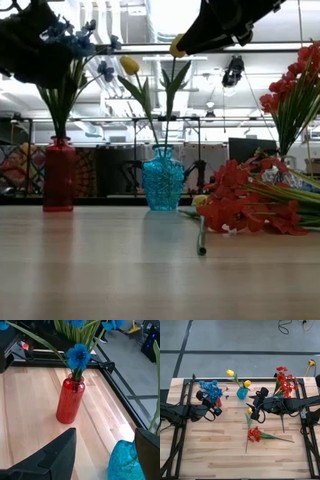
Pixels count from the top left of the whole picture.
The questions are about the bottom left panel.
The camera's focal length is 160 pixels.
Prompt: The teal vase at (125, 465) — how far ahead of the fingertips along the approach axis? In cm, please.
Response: 14.2 centimetres or so.

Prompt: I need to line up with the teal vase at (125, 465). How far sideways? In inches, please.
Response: 1.8 inches right, roughly.

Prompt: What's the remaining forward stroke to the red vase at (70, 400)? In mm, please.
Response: Roughly 259 millimetres.

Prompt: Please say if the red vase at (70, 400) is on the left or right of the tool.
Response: I'm going with left.

